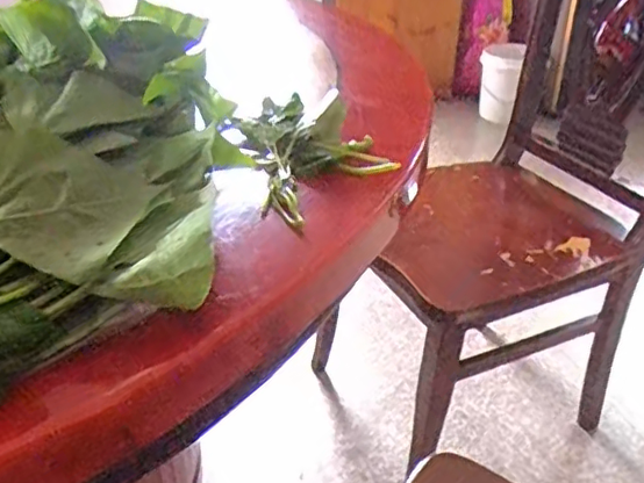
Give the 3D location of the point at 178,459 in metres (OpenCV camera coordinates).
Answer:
(-0.202, 0.307, 0.943)

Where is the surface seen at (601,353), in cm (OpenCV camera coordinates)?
(48.2, 19.4, 115.4)

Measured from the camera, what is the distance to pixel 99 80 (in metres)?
0.365

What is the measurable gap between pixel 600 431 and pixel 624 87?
0.640 meters

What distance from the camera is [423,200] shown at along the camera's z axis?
114.8cm

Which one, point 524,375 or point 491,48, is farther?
point 491,48

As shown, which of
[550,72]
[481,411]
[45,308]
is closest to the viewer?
[45,308]

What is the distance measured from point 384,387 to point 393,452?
0.159 m

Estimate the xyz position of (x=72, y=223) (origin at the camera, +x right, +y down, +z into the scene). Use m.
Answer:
(-0.123, -0.009, 0.330)

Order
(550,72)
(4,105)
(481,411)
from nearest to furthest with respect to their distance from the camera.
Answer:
(4,105) → (550,72) → (481,411)

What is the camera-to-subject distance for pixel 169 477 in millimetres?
907

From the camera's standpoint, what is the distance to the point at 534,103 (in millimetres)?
1235

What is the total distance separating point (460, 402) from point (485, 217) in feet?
1.309

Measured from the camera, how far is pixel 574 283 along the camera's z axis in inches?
39.57

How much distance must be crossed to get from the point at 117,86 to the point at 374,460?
1.011m

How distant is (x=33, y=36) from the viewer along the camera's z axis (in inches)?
14.31

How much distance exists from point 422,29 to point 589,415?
1.724m

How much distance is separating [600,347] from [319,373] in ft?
1.786

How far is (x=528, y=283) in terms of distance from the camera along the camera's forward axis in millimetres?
962

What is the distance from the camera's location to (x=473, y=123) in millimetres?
2470

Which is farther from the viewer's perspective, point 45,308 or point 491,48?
point 491,48

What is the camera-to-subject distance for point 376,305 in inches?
62.69

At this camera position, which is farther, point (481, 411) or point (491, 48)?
point (491, 48)
